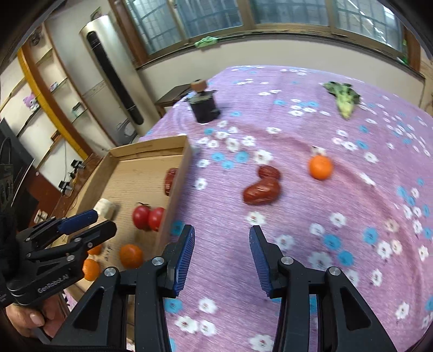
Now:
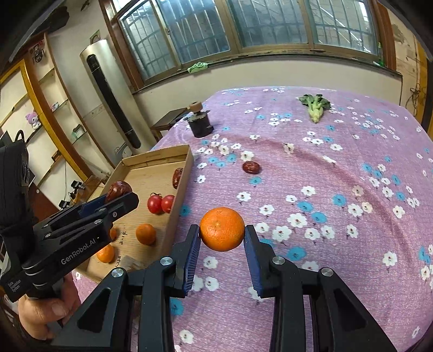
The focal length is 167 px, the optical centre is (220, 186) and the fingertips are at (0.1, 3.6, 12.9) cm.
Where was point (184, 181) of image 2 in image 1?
[178, 185]
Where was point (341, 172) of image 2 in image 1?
[378, 198]
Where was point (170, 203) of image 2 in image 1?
[158, 220]
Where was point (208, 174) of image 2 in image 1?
[210, 178]
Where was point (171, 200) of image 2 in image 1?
[160, 216]
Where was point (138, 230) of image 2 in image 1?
[120, 252]
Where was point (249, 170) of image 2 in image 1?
[265, 180]
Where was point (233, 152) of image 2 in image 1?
[245, 149]
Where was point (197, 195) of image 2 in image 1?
[194, 207]
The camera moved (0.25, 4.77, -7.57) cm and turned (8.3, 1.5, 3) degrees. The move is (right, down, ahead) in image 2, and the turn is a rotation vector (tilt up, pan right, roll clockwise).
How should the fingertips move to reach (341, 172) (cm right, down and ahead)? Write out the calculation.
In image 1: (378, 198)
Lens distortion: too large to triangulate
Estimated depth ~ 21.5 cm
Right of the camera ~ 19.3 cm
Down from the camera ~ -2.2 cm
Offset = (right, down, depth) - fingertips = (19.3, -2.2, 21.5) - (0.1, 3.6, 12.9) = (19.2, -5.8, 8.6) cm
Would the fingertips close on that exact spot? no
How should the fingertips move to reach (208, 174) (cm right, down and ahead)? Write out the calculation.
In image 1: (210, 178)
Lens distortion: small
Without the rotation = (210, 178) rotated by (-8.3, -1.5, -3) degrees = (206, 203)
Shift in y = 203 - 174 = 29 px
Pixels from centre = 203 - 186 = 17 px
Depth = (focal length * move down - pixels from centre * move ahead) / shift = (167 * 4.77 - 17 * (-7.57)) / 29 = (796.59 - (-128.69)) / 29 = 925.28 / 29 = 31.9 cm
Right of the camera = (x - centre x) * depth / focal length = (208 - 220) * 31.9 / 167 = -2.3 cm
Down from the camera = (y - centre y) * depth / focal length = (174 - 186) * 31.9 / 167 = -2.3 cm
Offset = (right, down, depth) - fingertips = (-2.3, -2.3, 31.9) - (0.1, 3.6, 12.9) = (-2.4, -5.9, 19.0) cm
Would the fingertips close on that exact spot? no
